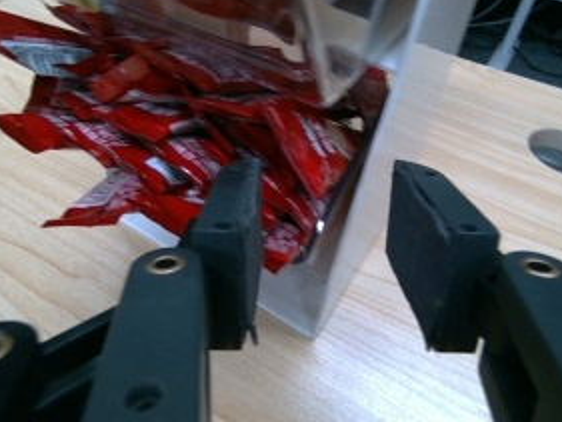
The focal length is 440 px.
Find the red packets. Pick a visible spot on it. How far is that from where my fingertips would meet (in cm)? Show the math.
Where the fingertips would meet: pixel (325, 207), depth ≈ 11.2 cm
Red packets: pixel (169, 123), depth ≈ 14.4 cm
Ahead = object depth - fingertip depth = 14.4 - 11.2 = 3.2 cm
Right of the fingertips ≈ -4.9 cm
Down from the fingertips ≈ -2.6 cm
Straight-line distance = √(ahead² + right² + down²) = √(3.2² + (-4.9)² + (-2.6)²) = 6.4 cm
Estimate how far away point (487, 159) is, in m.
0.294
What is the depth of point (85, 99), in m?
0.168
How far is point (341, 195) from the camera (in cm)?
14.7
